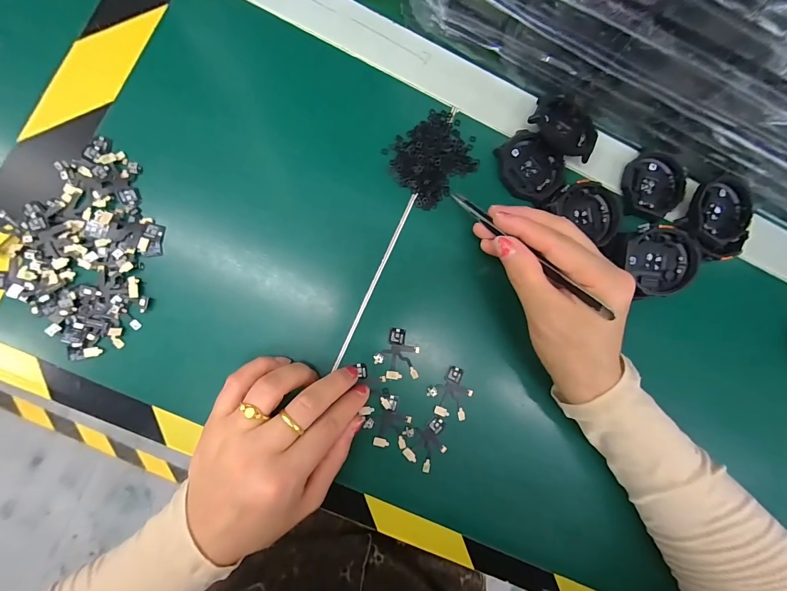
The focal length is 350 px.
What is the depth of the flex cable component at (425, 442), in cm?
24.2
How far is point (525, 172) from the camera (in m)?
0.257
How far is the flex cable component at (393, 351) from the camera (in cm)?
24.5
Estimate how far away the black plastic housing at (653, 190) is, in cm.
27.3
